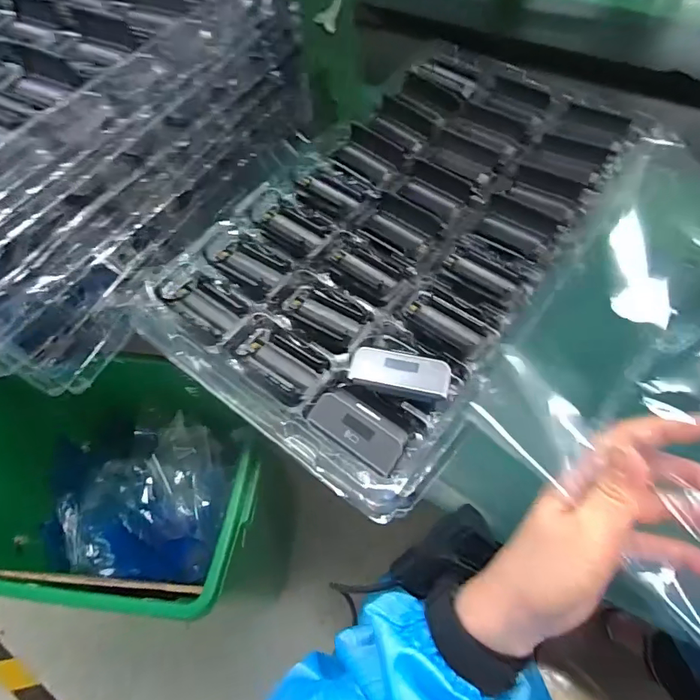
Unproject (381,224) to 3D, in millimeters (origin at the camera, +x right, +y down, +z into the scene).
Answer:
(31, -125, 466)

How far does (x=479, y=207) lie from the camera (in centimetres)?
47.4

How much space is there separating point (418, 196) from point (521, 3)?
869 millimetres

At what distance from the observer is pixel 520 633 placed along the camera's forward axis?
246 mm

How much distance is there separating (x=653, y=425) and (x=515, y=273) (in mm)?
216

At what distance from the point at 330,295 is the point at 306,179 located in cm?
14.1

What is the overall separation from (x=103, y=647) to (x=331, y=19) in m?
1.228

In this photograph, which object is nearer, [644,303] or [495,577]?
[495,577]

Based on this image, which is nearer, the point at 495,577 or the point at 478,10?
the point at 495,577

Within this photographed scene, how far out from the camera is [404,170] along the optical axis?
50.2 centimetres

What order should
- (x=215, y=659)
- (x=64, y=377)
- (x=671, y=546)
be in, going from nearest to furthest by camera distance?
(x=671, y=546) → (x=64, y=377) → (x=215, y=659)

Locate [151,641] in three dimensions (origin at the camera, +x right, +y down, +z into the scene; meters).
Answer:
(-0.440, 0.645, 1.036)

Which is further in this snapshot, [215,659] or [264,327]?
[215,659]

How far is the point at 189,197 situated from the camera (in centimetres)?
50.7

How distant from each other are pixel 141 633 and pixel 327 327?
100.3 centimetres

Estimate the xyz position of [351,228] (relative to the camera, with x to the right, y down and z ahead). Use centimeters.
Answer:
(0.2, -12.1, 46.6)

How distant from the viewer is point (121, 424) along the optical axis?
981 millimetres

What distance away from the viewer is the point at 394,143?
51.4 centimetres

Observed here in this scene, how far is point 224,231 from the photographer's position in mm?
469

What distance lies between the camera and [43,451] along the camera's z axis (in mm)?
803

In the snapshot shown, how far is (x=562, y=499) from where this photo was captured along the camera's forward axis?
241 mm

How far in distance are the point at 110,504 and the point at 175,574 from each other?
187mm

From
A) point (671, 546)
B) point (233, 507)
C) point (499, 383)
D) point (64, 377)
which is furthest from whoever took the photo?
point (233, 507)
